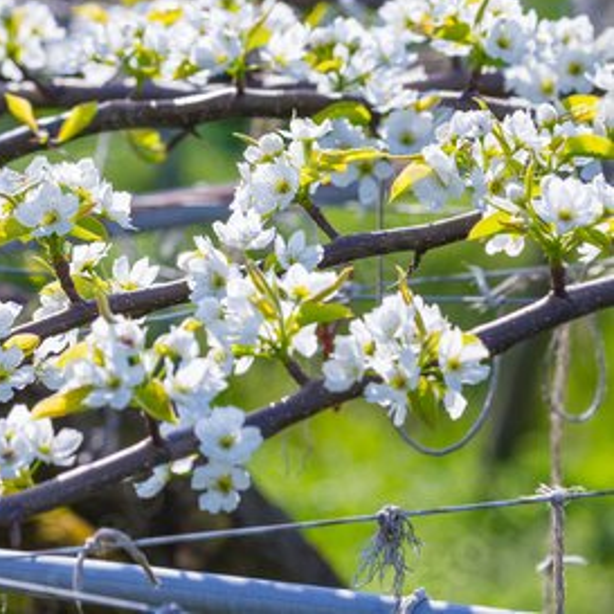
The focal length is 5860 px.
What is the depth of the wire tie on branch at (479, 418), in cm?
318.3
